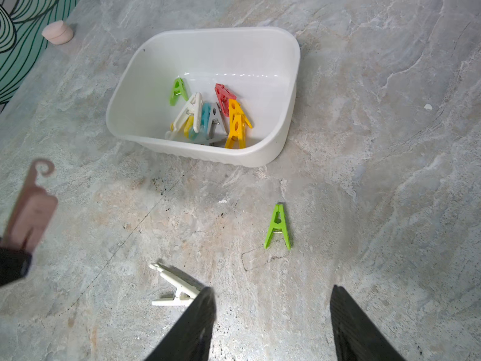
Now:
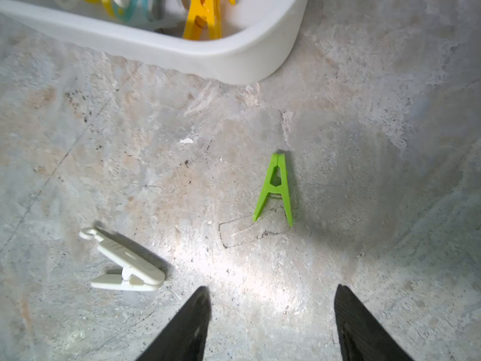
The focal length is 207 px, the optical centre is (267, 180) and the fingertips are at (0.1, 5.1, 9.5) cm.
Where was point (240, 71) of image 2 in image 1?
[256, 160]
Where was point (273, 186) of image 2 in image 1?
[276, 223]
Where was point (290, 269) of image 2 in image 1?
[290, 283]
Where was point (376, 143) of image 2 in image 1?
[338, 194]
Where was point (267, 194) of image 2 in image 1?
[272, 229]
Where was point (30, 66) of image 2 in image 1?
[134, 166]
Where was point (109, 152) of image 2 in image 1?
[174, 212]
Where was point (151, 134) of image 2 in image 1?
[201, 199]
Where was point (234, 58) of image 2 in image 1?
[253, 154]
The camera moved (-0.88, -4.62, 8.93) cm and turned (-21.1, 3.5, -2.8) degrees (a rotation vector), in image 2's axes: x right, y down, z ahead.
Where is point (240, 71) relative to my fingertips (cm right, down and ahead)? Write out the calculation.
Match in image 1: (256, 160)
Lens distortion: small
Without the rotation = (256, 160) rotated by (21.1, -3.5, 2.8) degrees = (244, 75)
Parallax in x = 244 - 240 = 4 px, too small to triangulate
Depth ≈ 12.3 cm
Right of the camera ≈ -1.6 cm
Down from the camera ≈ -6.1 cm
Offset = (right, down, depth) - fingertips = (-1.6, -6.1, 12.3) - (0.1, 5.1, 9.5) = (-1.7, -11.2, 2.8) cm
Between the fingers? no
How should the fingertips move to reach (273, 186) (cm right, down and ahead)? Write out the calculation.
Match in image 1: (276, 223)
Lens distortion: small, but non-square pixels can throw off triangulation
Depth ≈ 14.8 cm
Right of the camera = (x - centre x) * depth / focal length = (273 - 267) * 14.8 / 207 = 0.4 cm
Down from the camera = (y - centre y) * depth / focal length = (186 - 180) * 14.8 / 207 = 0.4 cm
Offset = (right, down, depth) - fingertips = (0.4, 0.4, 14.8) - (0.1, 5.1, 9.5) = (0.3, -4.7, 5.3) cm
Between the fingers? no
